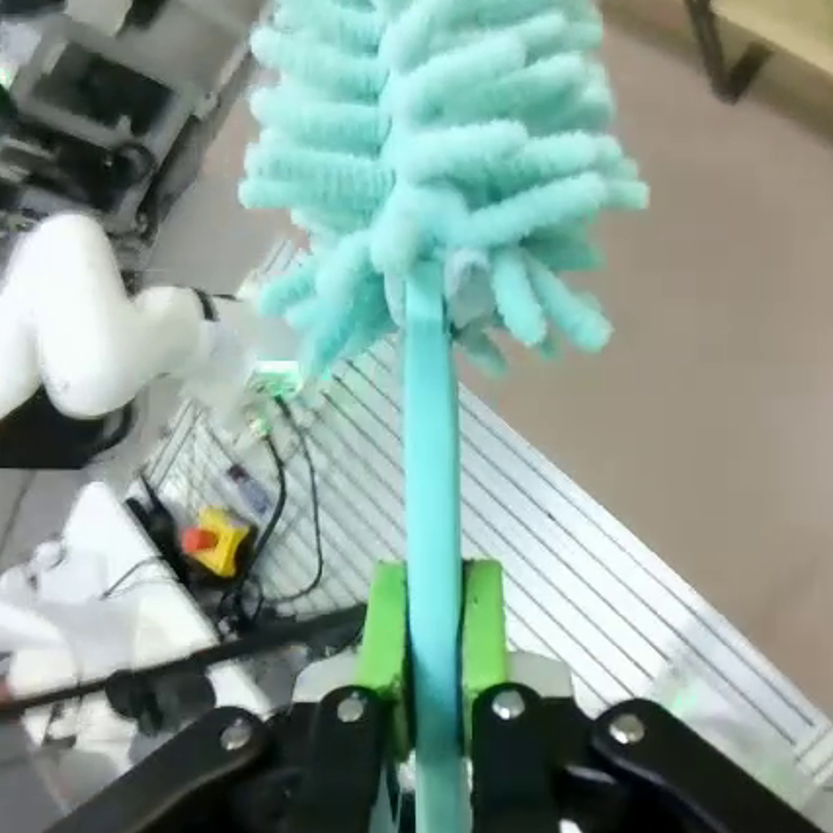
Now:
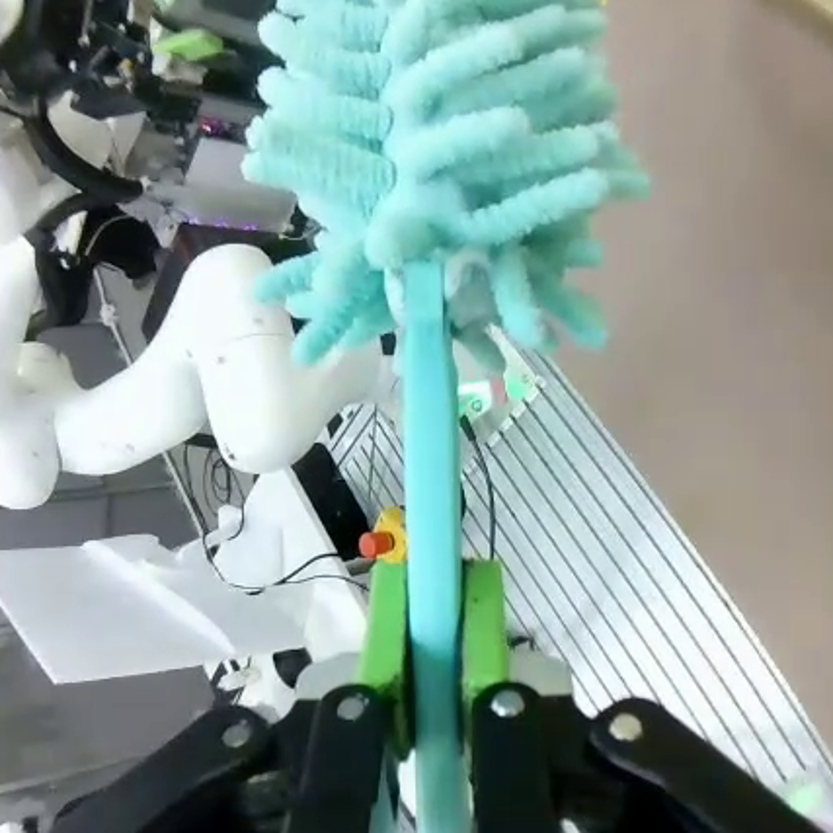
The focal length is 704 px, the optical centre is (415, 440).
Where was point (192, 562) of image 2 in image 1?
[14, 588]
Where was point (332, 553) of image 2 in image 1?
[157, 556]
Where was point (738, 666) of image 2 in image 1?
[574, 576]
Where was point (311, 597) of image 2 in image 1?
[138, 607]
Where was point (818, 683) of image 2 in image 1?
[653, 520]
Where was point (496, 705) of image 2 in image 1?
on the gripper
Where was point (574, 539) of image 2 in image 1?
[394, 496]
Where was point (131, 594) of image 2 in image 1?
out of view
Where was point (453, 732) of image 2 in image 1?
moved
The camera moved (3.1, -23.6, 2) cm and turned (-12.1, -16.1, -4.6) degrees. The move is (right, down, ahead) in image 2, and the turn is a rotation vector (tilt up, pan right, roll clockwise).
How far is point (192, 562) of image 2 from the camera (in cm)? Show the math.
Same point in image 1: (14, 588)
Lens distortion: too large to triangulate
Depth by eye: about 112.9 cm
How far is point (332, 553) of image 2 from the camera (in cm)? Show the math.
Same point in image 1: (157, 556)
Lens distortion: too large to triangulate
Depth by eye: about 106.8 cm
